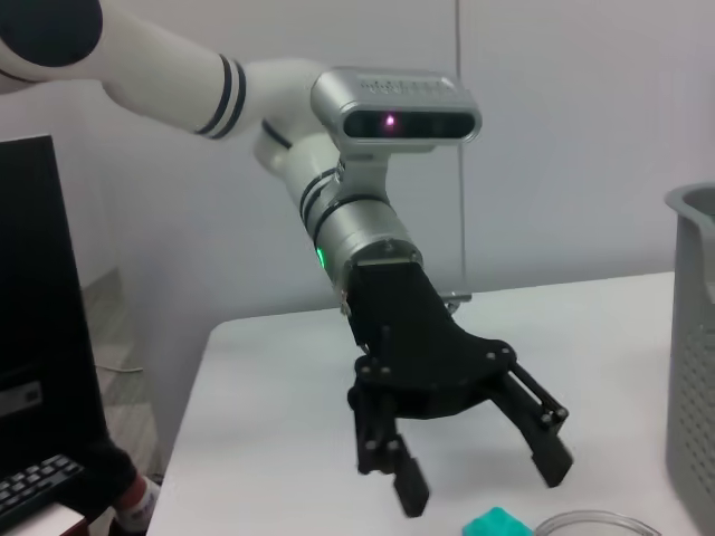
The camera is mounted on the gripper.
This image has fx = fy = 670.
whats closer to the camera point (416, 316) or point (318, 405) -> point (416, 316)
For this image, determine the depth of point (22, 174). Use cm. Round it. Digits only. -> 63
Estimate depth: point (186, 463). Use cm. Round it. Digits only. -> 53
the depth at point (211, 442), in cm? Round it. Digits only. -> 55
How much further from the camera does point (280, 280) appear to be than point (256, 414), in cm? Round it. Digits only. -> 21
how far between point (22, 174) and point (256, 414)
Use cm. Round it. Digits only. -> 31
